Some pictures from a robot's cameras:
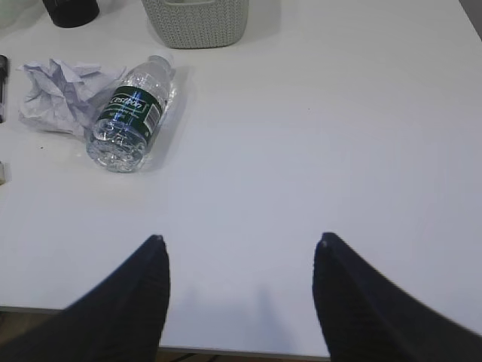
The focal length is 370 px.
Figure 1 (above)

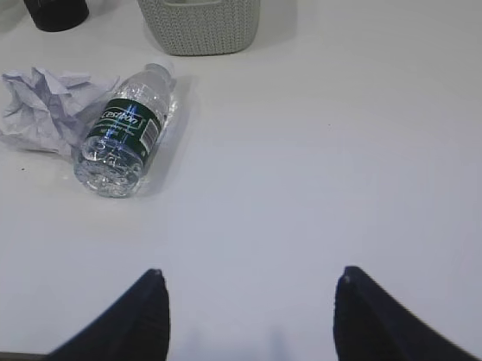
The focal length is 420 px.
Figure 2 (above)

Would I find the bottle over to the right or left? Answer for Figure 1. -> left
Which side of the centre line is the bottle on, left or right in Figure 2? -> left
